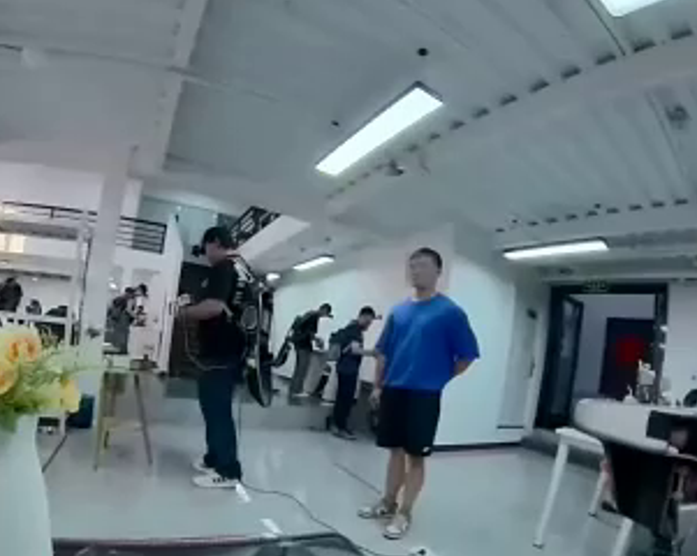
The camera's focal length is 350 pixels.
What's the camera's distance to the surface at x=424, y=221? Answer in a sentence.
From where the picture was taken, the surface at x=424, y=221 is about 465 cm away.
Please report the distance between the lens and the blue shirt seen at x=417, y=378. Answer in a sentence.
The distance between the lens and the blue shirt seen at x=417, y=378 is 188 cm.
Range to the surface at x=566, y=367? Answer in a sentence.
Relative to the camera, the surface at x=566, y=367 sits at a depth of 515 cm.
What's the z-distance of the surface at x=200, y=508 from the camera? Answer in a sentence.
As far as I can tell, the surface at x=200, y=508 is 159 cm from the camera.
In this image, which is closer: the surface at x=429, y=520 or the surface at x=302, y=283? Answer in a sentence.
Checking the surface at x=429, y=520 against the surface at x=302, y=283, the one with less depth is the surface at x=429, y=520.
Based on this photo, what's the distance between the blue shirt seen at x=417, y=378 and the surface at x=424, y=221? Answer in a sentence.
Going straight from the blue shirt seen at x=417, y=378 to the surface at x=424, y=221 covers 310 cm.
